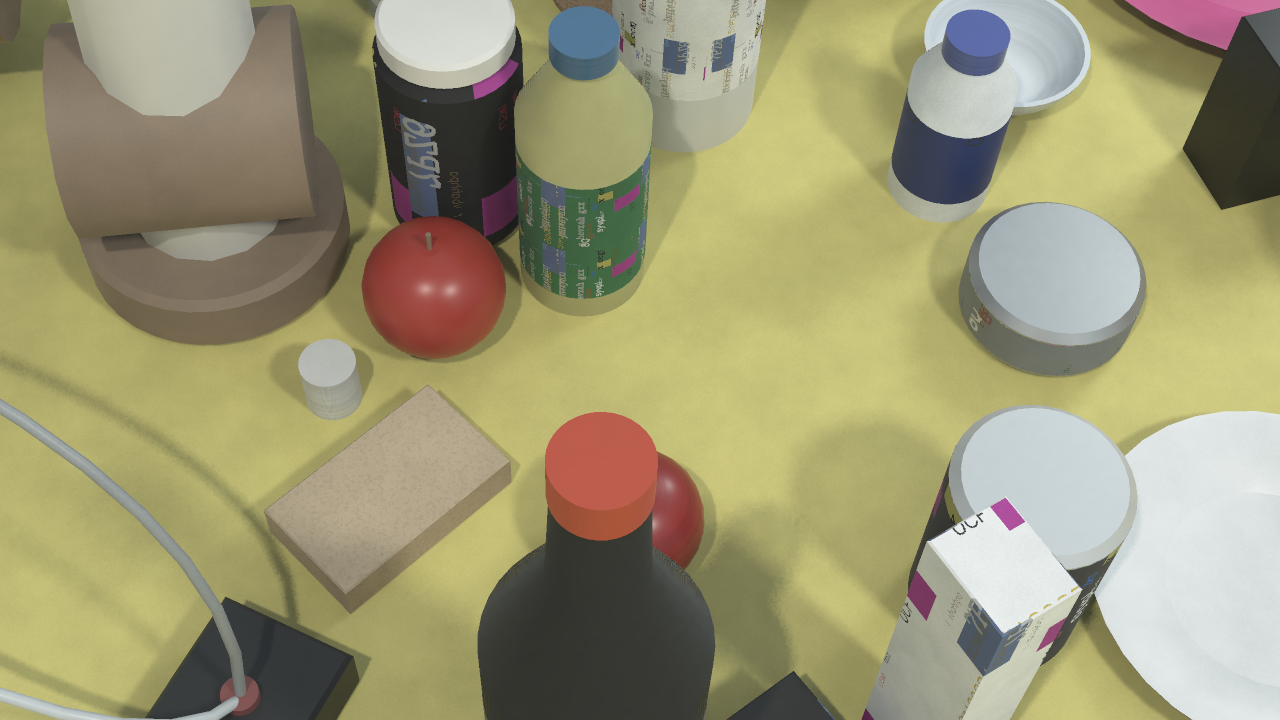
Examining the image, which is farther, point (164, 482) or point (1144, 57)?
point (1144, 57)

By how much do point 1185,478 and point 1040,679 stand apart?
4.82 inches

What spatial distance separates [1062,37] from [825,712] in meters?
0.42

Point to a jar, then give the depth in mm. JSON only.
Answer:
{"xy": [450, 109], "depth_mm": 776}

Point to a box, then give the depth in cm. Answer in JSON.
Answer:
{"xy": [388, 497], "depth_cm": 77.1}

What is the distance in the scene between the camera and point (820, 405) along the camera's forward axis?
82.9 centimetres

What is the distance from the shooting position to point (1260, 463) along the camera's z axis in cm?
80.8

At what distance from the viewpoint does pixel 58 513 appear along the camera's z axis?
0.79 metres

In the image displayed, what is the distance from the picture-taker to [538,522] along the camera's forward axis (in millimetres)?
790

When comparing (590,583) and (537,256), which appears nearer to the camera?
(590,583)

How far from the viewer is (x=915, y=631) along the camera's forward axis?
634 mm

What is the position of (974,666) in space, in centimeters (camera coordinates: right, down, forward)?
(11.5, 10.5, 60.2)

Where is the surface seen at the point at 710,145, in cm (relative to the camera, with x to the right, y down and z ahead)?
(3.7, -11.2, 91.1)

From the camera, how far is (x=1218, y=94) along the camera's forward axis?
2.877 ft

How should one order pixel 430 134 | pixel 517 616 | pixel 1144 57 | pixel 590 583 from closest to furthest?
pixel 590 583
pixel 517 616
pixel 430 134
pixel 1144 57

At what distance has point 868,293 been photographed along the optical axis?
86.6cm

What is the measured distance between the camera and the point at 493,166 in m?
0.82

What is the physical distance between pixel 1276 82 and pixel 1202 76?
0.13 meters

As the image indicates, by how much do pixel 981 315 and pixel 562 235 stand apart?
8.02 inches
